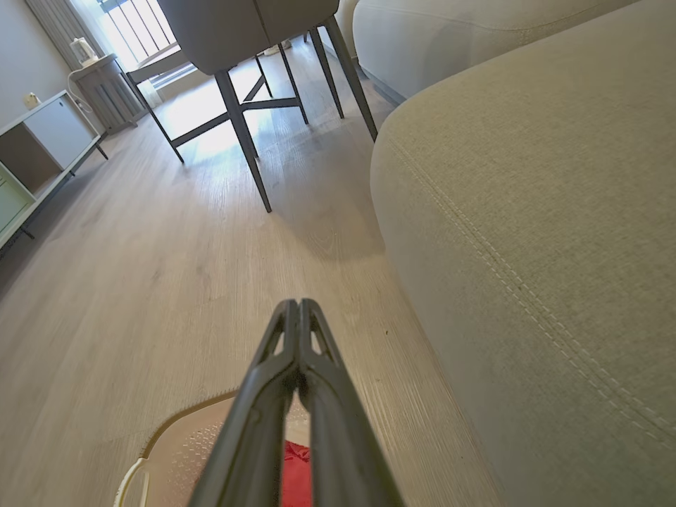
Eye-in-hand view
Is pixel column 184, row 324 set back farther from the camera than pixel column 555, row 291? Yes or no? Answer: yes
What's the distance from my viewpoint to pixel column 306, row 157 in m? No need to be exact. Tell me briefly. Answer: I'd estimate 1.33 m.
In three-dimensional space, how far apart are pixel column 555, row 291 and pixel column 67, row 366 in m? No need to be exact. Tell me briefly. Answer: The distance is about 1.14 m.
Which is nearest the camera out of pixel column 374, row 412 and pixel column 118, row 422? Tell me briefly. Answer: Pixel column 374, row 412, I think.
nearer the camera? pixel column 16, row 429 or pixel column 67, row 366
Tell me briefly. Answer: That would be pixel column 16, row 429.
